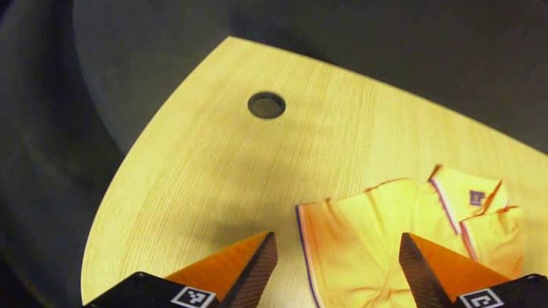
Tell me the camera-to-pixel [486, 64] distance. 10.5 in.
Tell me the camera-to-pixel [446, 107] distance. 15.9 in.
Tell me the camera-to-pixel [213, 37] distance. 17.3 in.
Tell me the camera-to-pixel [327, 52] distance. 16.1 in.
